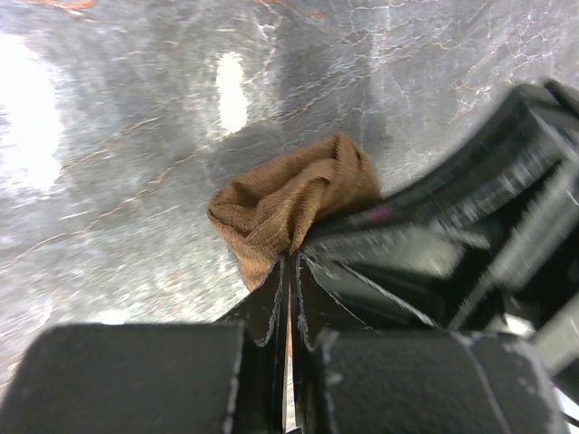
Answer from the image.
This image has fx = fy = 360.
Tell me whether the cloth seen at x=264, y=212 sits left of the fingers. -> yes
Would the cloth remain out ahead of the end effector after it moves 1in forward? -> no
